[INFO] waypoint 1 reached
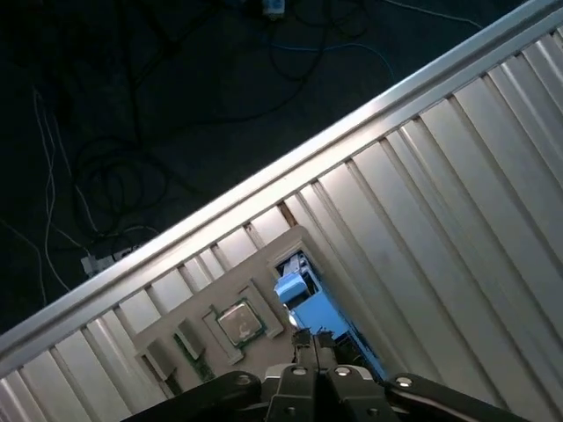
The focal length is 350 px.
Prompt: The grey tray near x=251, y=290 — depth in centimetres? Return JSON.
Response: {"value_cm": 33.1}

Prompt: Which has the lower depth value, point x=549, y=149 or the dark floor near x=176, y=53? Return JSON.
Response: {"value": "point x=549, y=149"}

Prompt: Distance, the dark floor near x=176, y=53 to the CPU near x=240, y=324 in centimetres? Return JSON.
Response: {"value_cm": 109.6}

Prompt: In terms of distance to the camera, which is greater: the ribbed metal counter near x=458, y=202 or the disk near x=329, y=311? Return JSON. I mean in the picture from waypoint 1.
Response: {"value": "ribbed metal counter"}

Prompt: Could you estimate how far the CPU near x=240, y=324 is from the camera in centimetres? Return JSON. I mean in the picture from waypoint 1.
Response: {"value_cm": 32.7}

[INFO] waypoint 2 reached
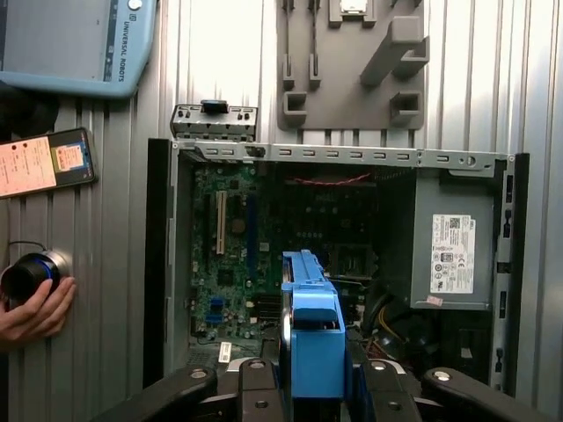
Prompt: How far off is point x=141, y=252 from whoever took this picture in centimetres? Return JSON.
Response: {"value_cm": 50.0}

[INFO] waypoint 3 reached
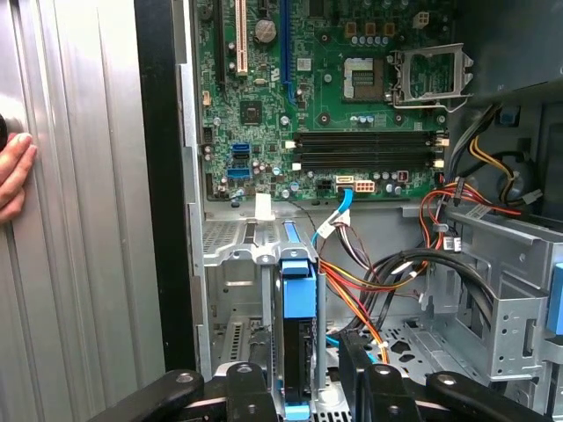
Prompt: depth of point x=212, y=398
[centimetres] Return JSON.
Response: {"value_cm": 9.9}

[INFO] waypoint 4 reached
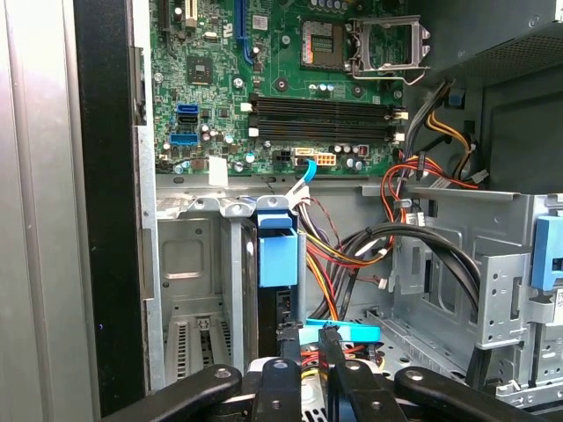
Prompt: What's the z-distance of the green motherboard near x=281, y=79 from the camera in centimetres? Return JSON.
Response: {"value_cm": 31.8}

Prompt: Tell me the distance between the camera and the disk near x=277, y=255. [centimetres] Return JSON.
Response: {"value_cm": 18.5}

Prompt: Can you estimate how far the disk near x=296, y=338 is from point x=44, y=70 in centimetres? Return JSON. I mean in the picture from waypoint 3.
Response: {"value_cm": 35.5}

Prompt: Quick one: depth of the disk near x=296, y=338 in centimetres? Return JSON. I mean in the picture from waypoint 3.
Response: {"value_cm": 24.1}

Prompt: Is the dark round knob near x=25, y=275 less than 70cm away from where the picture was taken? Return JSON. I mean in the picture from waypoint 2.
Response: {"value": true}

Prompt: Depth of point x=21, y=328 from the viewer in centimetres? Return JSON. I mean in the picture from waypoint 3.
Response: {"value_cm": 39.3}

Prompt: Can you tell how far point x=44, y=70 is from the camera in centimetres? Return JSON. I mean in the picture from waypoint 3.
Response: {"value_cm": 34.6}

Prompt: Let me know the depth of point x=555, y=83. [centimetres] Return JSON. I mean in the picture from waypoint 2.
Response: {"value_cm": 49.4}

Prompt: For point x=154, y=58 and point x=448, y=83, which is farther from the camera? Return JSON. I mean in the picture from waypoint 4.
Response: {"value": "point x=448, y=83"}

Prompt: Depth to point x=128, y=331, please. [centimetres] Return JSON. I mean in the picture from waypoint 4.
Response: {"value_cm": 15.2}

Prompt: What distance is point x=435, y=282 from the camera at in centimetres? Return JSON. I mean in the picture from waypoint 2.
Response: {"value_cm": 34.1}

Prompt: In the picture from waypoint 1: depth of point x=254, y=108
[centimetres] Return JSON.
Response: {"value_cm": 115.2}

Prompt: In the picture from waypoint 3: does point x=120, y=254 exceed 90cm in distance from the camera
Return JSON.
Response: {"value": false}

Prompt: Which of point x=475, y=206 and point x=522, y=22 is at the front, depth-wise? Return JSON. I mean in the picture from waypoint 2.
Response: {"value": "point x=475, y=206"}

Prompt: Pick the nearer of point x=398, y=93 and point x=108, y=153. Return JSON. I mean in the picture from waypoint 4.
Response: {"value": "point x=108, y=153"}

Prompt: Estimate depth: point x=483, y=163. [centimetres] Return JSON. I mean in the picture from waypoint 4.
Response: {"value_cm": 38.6}

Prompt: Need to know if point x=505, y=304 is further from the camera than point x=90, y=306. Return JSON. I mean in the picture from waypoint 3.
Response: {"value": false}

